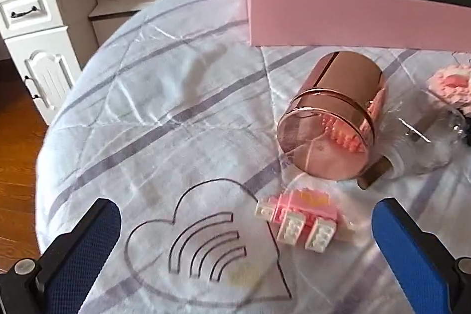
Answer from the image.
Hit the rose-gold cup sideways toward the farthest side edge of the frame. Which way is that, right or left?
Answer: left
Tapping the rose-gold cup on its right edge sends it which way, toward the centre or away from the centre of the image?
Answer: toward the centre
